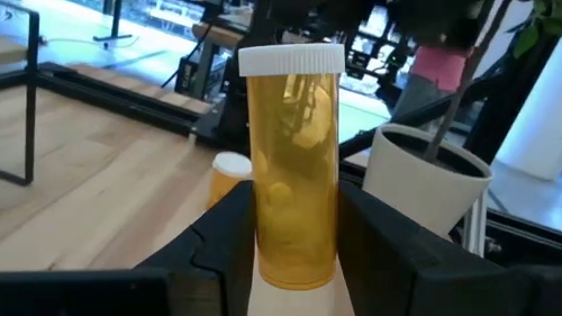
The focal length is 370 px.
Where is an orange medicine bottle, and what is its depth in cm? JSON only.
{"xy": [291, 71], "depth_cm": 8.9}
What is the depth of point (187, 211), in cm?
41.8
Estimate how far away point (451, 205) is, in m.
0.379
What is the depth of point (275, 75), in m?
0.090
